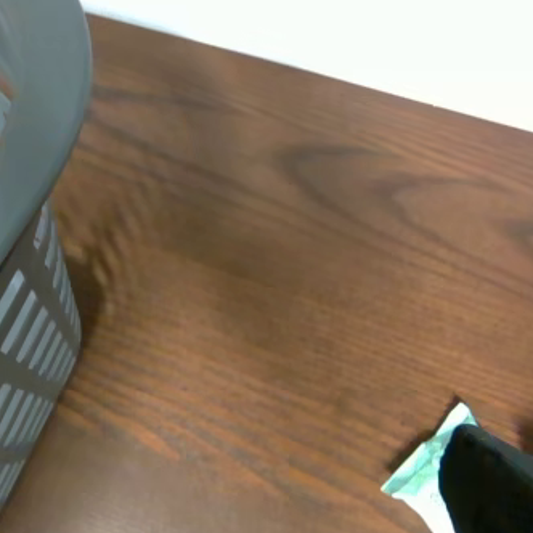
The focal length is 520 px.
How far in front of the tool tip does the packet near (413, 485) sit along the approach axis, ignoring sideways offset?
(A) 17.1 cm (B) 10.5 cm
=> (A)
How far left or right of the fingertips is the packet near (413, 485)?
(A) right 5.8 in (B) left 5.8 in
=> (A)
